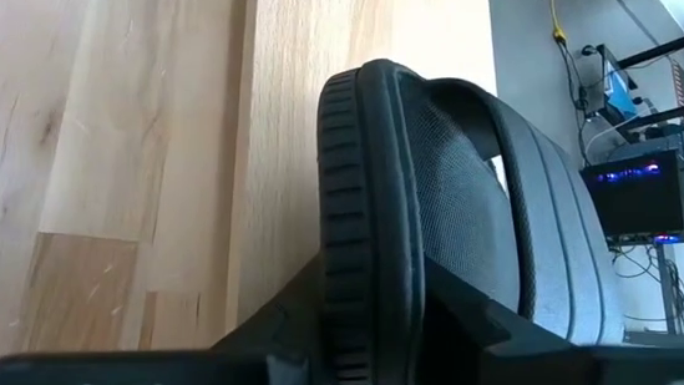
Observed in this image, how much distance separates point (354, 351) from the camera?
0.251ft

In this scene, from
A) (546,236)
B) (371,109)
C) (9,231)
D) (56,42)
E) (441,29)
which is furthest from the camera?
(441,29)

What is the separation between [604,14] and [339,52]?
422.0cm

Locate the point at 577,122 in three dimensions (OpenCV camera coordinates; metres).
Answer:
(1.586, -0.470, 2.737)

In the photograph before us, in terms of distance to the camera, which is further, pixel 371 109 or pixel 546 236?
pixel 546 236

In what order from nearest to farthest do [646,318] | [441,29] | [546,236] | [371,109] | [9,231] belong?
[371,109] → [546,236] → [9,231] → [441,29] → [646,318]

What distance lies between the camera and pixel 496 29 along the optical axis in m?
2.272

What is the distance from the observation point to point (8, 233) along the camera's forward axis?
5.93 inches

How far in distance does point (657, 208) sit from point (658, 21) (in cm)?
335.0

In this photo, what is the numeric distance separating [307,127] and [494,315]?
0.138 metres

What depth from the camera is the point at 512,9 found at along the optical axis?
244.6 cm

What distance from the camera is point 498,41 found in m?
2.269

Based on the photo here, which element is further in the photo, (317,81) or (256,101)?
(317,81)

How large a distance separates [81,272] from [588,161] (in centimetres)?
313.5

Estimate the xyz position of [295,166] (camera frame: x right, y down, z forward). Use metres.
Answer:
(-0.021, -0.012, 0.181)

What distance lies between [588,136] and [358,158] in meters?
3.226

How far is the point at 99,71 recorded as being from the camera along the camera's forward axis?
0.181 m

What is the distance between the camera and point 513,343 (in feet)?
0.193

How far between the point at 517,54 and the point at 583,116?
2.776 ft

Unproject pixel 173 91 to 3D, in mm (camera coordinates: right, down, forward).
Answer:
(-84, -50, 200)

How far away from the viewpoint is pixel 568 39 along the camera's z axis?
9.512 feet

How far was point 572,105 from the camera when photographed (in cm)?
274.9

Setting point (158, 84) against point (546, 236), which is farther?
point (158, 84)
